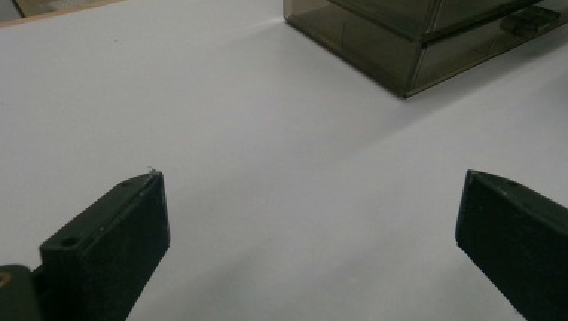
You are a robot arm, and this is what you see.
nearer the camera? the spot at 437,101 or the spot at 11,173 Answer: spot at 11,173
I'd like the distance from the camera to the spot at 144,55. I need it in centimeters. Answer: 23.6
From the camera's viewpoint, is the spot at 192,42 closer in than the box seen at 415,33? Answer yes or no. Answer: No
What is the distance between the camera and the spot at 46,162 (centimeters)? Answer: 16.3
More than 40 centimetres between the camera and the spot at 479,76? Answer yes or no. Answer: No
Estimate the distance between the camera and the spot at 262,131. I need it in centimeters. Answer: 17.8
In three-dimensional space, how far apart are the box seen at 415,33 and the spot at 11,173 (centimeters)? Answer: 21.8
